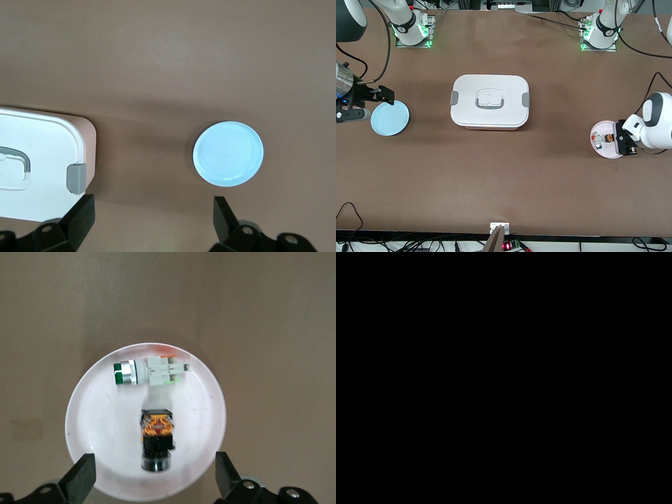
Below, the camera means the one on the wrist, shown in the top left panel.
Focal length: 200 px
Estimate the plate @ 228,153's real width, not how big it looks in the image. 186 mm
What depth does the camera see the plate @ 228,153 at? 547 mm
